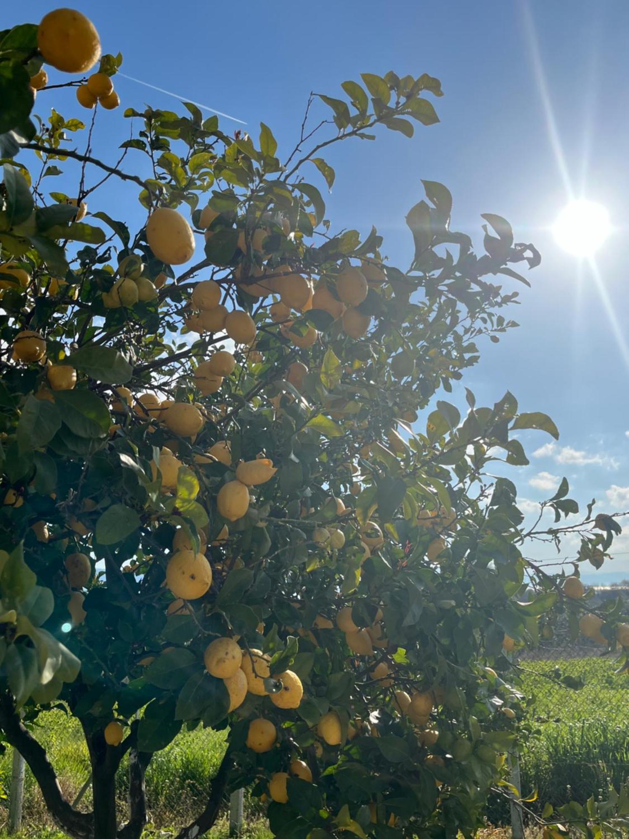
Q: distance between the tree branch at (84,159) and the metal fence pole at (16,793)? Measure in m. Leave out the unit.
4.36

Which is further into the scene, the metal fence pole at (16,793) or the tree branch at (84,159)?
metal fence pole

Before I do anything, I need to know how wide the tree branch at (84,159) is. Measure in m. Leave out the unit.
0.01

